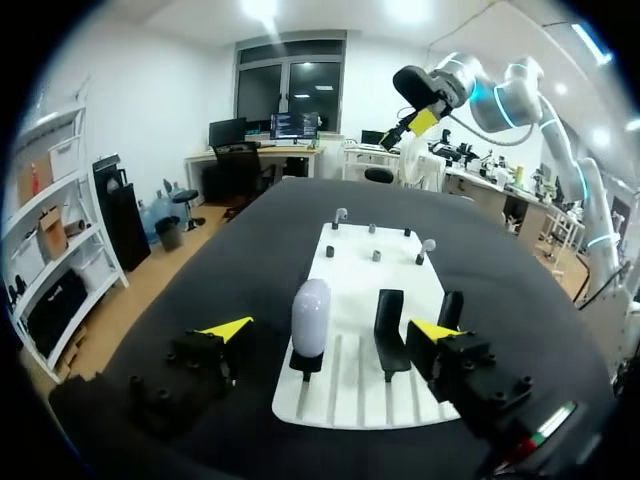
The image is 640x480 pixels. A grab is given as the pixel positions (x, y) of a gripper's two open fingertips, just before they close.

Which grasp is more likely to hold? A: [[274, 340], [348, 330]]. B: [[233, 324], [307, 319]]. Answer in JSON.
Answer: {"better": "A", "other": "finger_hits_object"}

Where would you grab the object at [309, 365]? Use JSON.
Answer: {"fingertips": [[279, 326], [344, 333]]}

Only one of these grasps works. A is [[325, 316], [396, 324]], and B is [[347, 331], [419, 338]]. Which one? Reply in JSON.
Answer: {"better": "B", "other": "blocked"}

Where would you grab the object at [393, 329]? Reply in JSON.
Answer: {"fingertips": [[358, 341], [410, 343]]}

